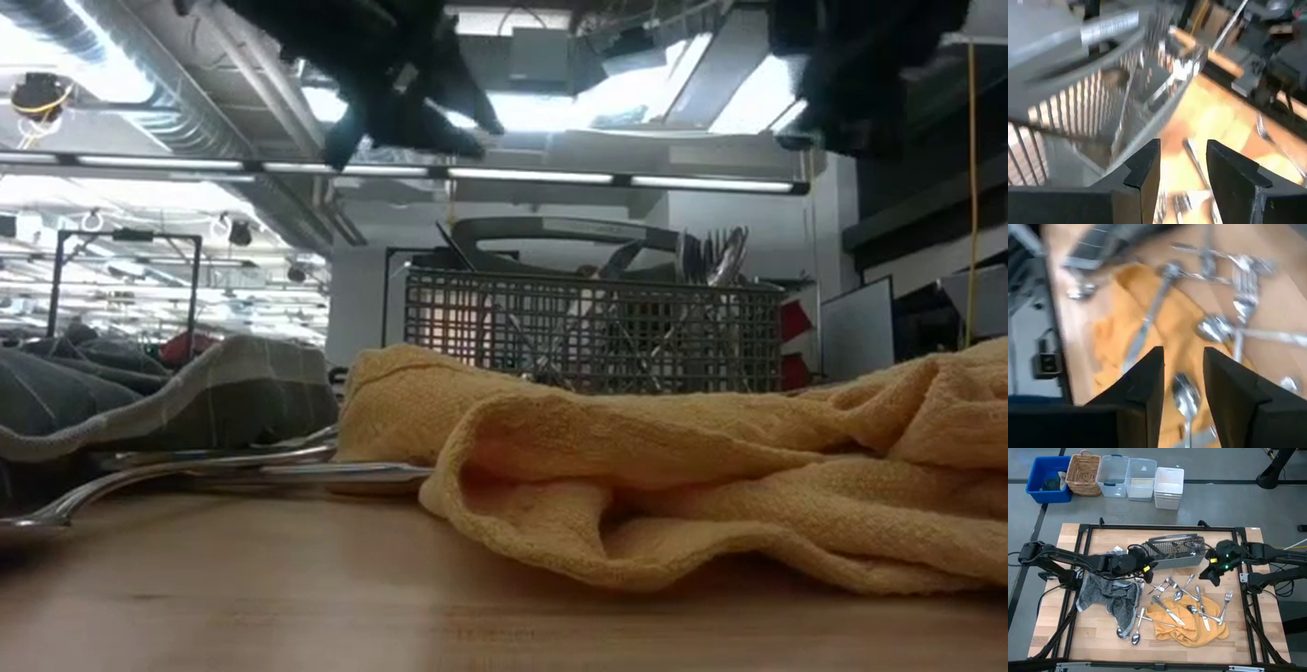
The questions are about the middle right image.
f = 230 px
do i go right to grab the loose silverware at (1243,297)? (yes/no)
Yes
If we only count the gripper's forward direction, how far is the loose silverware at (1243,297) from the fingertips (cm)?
About 20.5 cm
